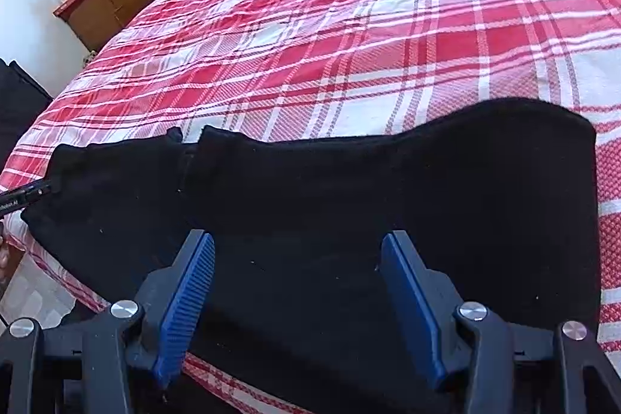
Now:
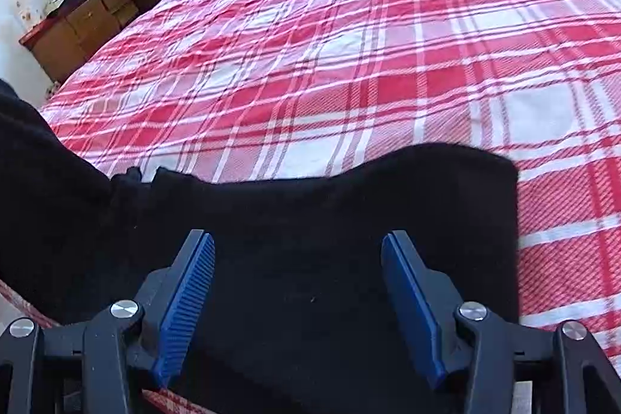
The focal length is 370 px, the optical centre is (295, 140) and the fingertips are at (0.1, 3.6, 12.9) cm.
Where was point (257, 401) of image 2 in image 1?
[305, 379]
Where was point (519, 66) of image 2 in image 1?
[582, 27]
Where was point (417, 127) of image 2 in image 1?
[481, 86]
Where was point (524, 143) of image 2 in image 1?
[595, 106]
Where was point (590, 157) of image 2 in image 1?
out of view
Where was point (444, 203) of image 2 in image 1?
[524, 163]
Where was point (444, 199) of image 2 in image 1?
[523, 159]
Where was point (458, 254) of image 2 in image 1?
[540, 220]
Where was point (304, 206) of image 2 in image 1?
[363, 167]
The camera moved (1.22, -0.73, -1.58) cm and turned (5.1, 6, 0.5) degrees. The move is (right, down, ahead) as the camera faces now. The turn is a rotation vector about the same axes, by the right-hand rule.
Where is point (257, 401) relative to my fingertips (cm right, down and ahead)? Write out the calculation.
Same point in image 1: (305, 379)
Lens distortion: too large to triangulate
Depth by eye ≈ 13.4 cm
Right of the camera ≈ -1.7 cm
Down from the camera ≈ 11.6 cm
Offset = (right, down, depth) - fingertips = (-1.7, 11.6, 13.4) - (0.1, 3.6, 12.9) = (-1.8, 8.0, 0.5) cm
Is that point where the fingertips would close? no
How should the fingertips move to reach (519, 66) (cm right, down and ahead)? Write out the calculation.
Same point in image 1: (582, 27)
Lens distortion: too large to triangulate
Depth by eye ≈ 23.0 cm
Right of the camera ≈ 16.3 cm
Down from the camera ≈ -5.4 cm
Offset = (right, down, depth) - fingertips = (16.3, -5.4, 23.0) - (0.1, 3.6, 12.9) = (16.2, -9.0, 10.1) cm
Is that point where the fingertips would close? no
